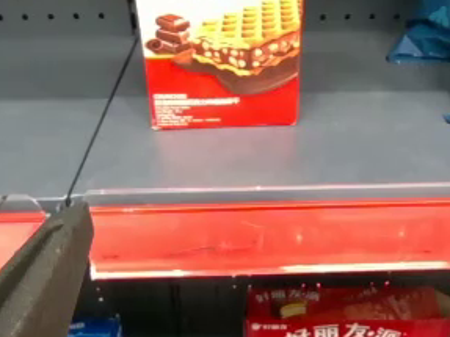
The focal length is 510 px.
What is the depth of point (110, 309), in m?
0.76
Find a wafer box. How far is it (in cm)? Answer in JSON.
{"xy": [221, 43], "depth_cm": 32.6}
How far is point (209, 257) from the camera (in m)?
0.29
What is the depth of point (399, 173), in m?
0.30
